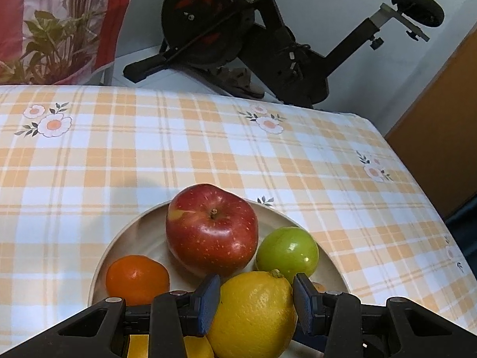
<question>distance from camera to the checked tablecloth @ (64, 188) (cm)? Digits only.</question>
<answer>21.1</answer>
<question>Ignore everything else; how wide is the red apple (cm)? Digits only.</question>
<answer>6.3</answer>
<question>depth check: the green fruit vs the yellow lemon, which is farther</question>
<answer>green fruit</answer>
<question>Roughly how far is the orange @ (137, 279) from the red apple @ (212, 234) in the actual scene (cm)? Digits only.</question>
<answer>5.4</answer>
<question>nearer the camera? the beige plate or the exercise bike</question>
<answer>beige plate</answer>
